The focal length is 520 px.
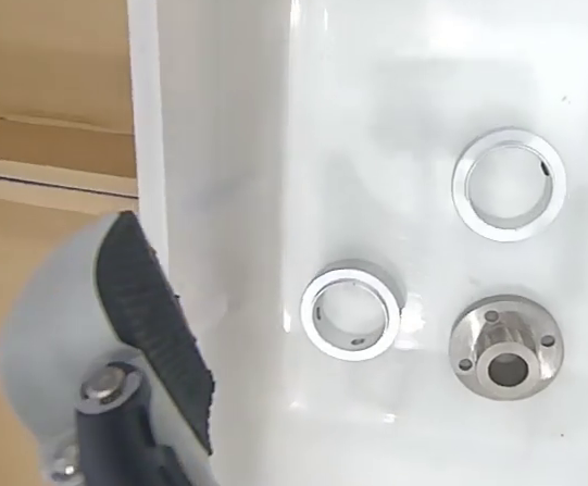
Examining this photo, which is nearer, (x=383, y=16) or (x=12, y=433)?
(x=383, y=16)

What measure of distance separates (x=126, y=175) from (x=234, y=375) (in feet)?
0.349

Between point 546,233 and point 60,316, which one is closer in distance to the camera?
point 60,316

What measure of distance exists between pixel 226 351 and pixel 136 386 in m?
0.159

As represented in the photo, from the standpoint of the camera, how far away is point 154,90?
15.8 cm

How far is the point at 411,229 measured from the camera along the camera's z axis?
241mm

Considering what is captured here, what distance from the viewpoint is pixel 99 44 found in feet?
0.852

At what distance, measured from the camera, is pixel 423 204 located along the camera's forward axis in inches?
9.27

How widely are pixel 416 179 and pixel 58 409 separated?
179 mm

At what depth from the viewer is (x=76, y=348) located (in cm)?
9.0

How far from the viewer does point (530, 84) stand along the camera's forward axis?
0.206 meters

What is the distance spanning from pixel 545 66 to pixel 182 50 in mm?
144

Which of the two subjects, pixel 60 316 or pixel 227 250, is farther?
pixel 227 250

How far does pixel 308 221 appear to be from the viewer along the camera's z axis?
254 millimetres

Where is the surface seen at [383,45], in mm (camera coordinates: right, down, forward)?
(37, -85, 220)

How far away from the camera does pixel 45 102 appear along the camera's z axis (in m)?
0.279

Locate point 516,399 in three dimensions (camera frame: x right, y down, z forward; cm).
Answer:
(10.4, 7.5, 23.1)

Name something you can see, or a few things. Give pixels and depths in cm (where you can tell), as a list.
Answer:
- smaller ring (352, 316)
- bigger ring (510, 188)
- flanged hub (505, 347): 22.2 cm
